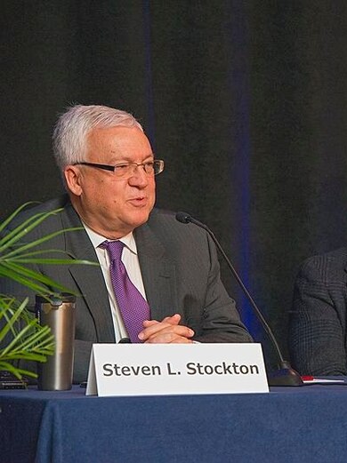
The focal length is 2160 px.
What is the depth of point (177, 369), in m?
3.80
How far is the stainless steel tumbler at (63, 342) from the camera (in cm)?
409.0
